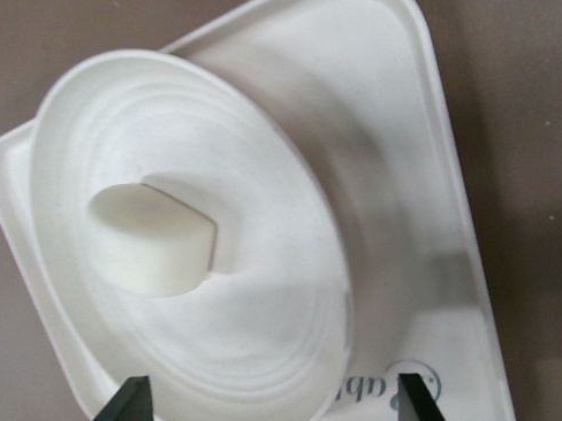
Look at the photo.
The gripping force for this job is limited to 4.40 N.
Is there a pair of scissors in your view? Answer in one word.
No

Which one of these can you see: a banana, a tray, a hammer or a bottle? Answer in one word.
Tray

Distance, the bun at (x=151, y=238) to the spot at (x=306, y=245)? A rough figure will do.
approx 0.07 m

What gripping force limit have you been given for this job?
4.40 N

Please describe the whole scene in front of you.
A pale, bun-like object sits on a white oval plate, which rests on a white rectangular tray with some printed lettering. The tray is on a brown surface, and dark gripper tips show at the bottom edge of the view.

